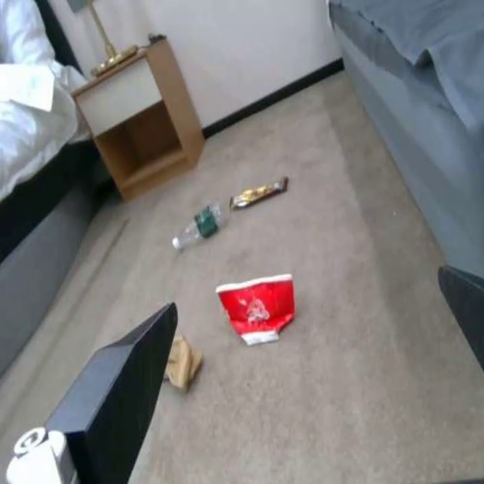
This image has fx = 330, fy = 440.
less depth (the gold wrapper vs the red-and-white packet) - The red-and-white packet.
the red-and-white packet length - 14 centimetres.
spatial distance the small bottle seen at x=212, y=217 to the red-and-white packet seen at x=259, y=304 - 44 centimetres.
